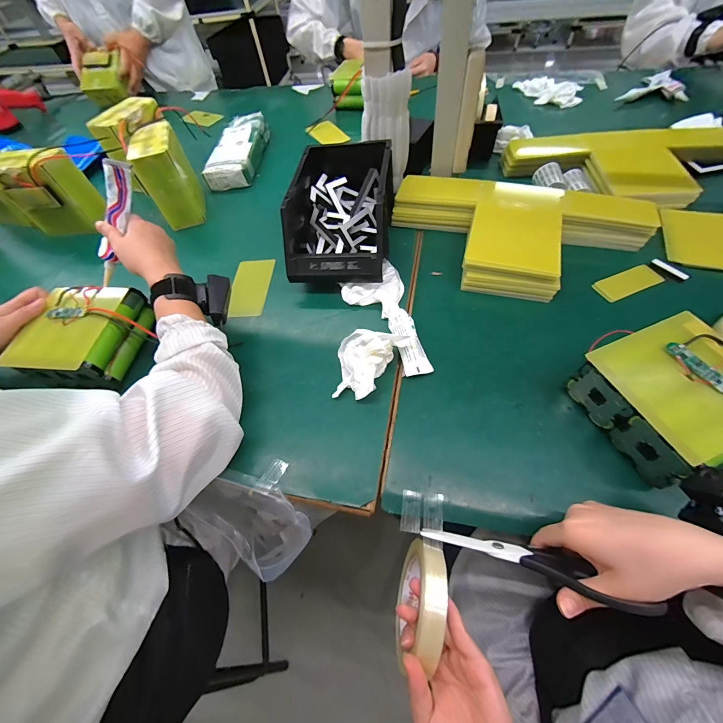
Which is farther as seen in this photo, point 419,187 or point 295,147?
point 295,147

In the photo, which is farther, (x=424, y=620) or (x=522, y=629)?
(x=522, y=629)

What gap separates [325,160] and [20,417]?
577mm

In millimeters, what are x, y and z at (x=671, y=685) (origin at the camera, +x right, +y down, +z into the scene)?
(272, 284, 281)

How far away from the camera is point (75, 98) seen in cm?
119.6

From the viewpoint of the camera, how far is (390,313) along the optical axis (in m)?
0.48

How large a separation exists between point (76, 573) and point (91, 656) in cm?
9.2

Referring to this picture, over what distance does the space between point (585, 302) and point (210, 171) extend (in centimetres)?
78.7

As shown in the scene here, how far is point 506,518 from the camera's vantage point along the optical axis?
0.34m

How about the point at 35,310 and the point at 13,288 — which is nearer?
the point at 35,310

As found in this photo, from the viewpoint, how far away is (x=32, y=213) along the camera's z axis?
0.67m

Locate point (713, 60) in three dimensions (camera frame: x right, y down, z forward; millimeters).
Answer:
(862, -737, 784)

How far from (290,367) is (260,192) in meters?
0.50

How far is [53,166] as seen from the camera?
612 mm

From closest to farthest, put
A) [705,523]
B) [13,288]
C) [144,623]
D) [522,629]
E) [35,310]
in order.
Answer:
[705,523] → [144,623] → [522,629] → [35,310] → [13,288]

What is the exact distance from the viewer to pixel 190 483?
0.34 m

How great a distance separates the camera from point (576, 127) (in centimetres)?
80.5

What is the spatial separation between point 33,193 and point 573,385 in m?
0.99

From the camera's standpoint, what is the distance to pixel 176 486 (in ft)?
1.06

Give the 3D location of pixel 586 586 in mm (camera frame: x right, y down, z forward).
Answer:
(179, 179, 255)

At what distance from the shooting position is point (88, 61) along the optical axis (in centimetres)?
102.0

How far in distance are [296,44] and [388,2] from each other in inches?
33.20

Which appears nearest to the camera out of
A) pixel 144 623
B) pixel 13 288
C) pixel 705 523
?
pixel 705 523
